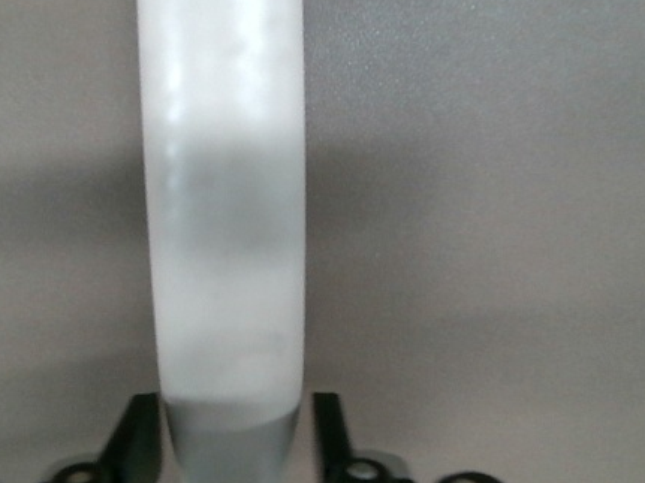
Give the depth of point (621, 71) relative to the camera. Answer: approx. 0.173 m
How far away from the viewer does point (566, 41) sit? Answer: approx. 0.171 m
Point (439, 85) — depth? Answer: approx. 0.173 m
Report the depth value at point (5, 262). Answer: approx. 0.183 m
From the camera, how far is point (322, 259)? Answer: approx. 0.184 m
Tell me how far into the scene point (362, 301) sits, measured from the camera. Answer: approx. 0.188 m
How far is point (410, 186) from me, looking through this camera? Answer: approx. 0.180 m
